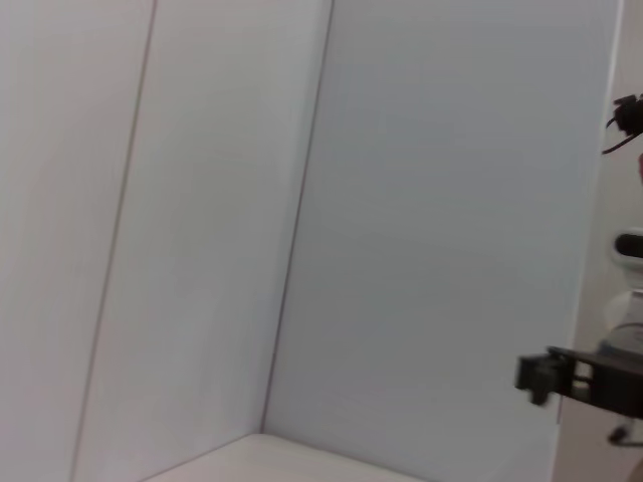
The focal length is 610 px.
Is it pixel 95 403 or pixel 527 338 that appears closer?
pixel 95 403

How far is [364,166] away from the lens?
867 mm

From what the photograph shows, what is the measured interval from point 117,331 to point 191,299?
11.9 centimetres

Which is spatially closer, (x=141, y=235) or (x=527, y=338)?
(x=141, y=235)

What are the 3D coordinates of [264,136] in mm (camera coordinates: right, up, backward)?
(-63, 137, -777)

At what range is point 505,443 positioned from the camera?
78.1 centimetres

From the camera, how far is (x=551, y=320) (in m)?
0.775

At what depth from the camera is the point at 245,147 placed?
2.425 ft

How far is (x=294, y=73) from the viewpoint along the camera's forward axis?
0.827 meters

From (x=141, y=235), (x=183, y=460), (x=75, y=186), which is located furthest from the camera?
(x=183, y=460)

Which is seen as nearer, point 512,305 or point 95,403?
point 95,403

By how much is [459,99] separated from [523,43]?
10.6 cm

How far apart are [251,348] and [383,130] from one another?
1.162ft

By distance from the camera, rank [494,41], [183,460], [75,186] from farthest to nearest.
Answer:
[494,41]
[183,460]
[75,186]

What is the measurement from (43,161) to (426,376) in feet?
1.803

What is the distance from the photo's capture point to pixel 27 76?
451 mm

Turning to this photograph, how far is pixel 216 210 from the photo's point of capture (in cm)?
69.6

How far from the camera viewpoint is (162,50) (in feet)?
1.915

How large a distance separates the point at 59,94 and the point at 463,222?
527 mm

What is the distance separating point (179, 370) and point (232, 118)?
289 millimetres

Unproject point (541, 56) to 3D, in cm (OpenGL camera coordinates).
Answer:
(29.3, 24.3, -80.1)

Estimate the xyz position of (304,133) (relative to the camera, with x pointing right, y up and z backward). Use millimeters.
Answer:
(-14, 160, -881)

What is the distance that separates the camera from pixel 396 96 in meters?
0.860
